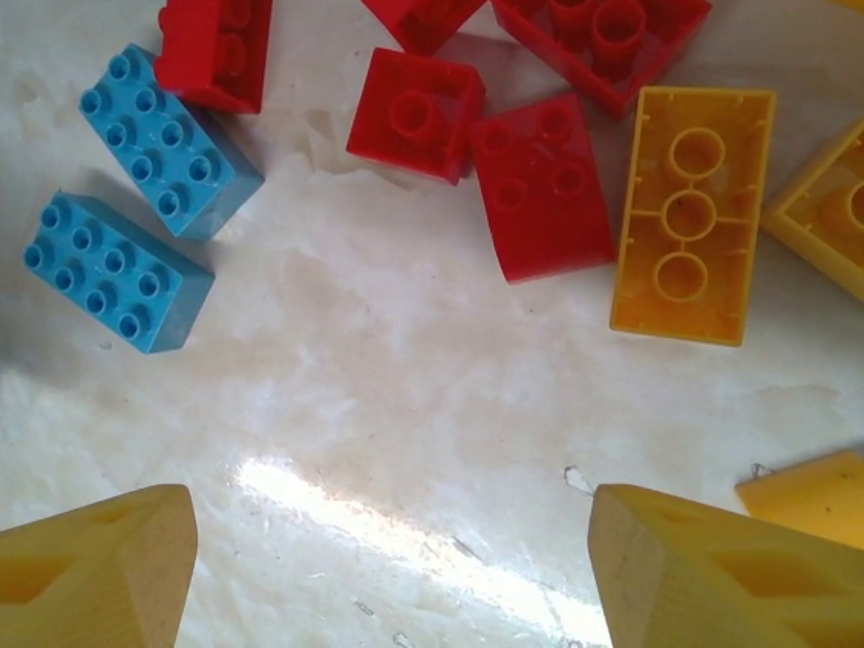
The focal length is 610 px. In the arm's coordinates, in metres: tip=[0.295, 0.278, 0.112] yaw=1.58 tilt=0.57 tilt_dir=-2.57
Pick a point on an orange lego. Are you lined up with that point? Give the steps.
Orange lego: at (700, 138)
Spot straight below the gripper: (494, 404)
Gap right in the image ≈ 0.057 m
Gap up in the image ≈ 0.074 m
Image right, in the arm's axes = (cos(yaw), sin(yaw)) = (cos(1.58), sin(1.58)) = (-0.009, 1.000)
Image up, in the arm's axes = (-sin(yaw), cos(yaw)) = (-1.000, -0.009)
Move = gap right × image right + gap up × image up = 0.057 × (-0.009, 1.000) + 0.074 × (-1.000, -0.009) = (-0.075, 0.056) m
Goal = tip + move = (0.295, 0.278) + (-0.075, 0.056) = (0.220, 0.334) m
Distance to move = √((-0.075)² + 0.056²) = 0.094 m
Lined up (within 0.02 m)? 0.094 ≥ 0.02, so no
